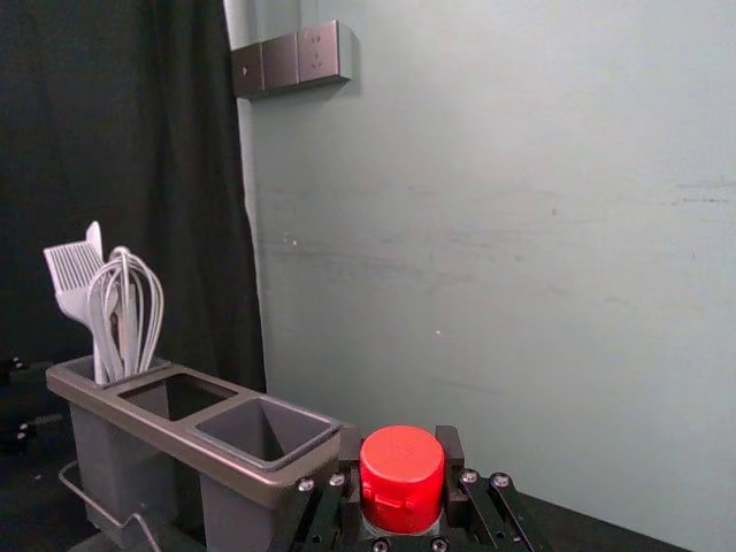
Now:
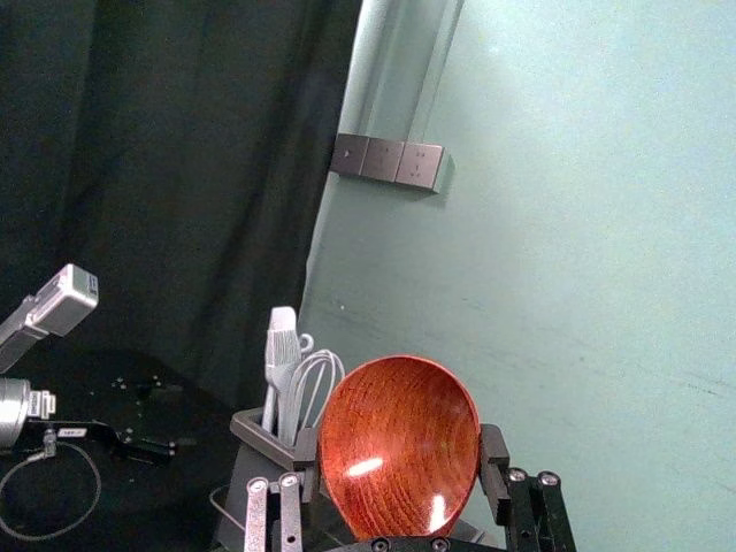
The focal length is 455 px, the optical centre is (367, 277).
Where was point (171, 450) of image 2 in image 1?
[21, 432]
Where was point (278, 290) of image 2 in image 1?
[223, 244]
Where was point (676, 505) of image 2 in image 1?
[702, 345]
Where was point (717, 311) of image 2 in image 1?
[698, 96]
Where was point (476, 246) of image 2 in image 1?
[406, 124]
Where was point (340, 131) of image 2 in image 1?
[233, 47]
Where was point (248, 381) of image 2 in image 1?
[224, 348]
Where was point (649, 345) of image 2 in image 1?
[626, 169]
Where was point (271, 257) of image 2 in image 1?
[201, 210]
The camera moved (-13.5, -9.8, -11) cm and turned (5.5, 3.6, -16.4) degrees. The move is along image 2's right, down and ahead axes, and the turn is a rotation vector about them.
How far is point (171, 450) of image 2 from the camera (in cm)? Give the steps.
Same point in image 1: (21, 432)
Lens distortion: small
Without the rotation = (21, 432) rotated by (-5.5, -3.6, 16.4) degrees = (-77, 373)
Disparity in x = -77 − 171 = -248 px
Pixels from centre = -77 − 367 = -444 px
Depth = (focal length × move right − pixels from centre × move ahead) ÷ disparity = (455 × (-13.5) − (-444) × (-11)) ÷ (-248) = (-6142.5 − 4884) ÷ (-248) = -11026.5 ÷ (-248) = 44.5 cm
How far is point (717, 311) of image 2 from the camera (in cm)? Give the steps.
Same point in image 1: (698, 96)
Lens distortion: small
Without the rotation = (698, 96) rotated by (-5.5, -3.6, 16.4) degrees = (678, 240)
Disparity in y = 240 − 311 = -71 px
Pixels from centre = 240 − 277 = -37 px
Depth = (focal length × move down − pixels from centre × move ahead) ÷ disparity = (455 × (-9.8) − (-37) × (-11)) ÷ (-71) = (-4459 − 407) ÷ (-71) = -4866 ÷ (-71) = 68.5 cm
